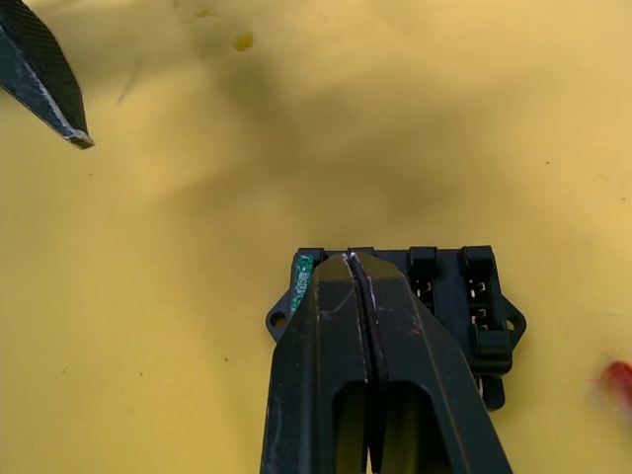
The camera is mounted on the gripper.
**Question:** Is it the case that the point at x=471, y=253 lies farther from the camera than the point at x=224, y=171?
A) Yes
B) No
**Answer:** B) No

**Question:** how far between the point at x=471, y=253 and the point at x=352, y=238
A) 44 mm
B) 71 mm
C) 27 mm
D) 115 mm
**Answer:** A) 44 mm

**Question:** The point at x=224, y=171 to the point at x=208, y=324, how far?
A) 42 mm
B) 68 mm
**Answer:** B) 68 mm

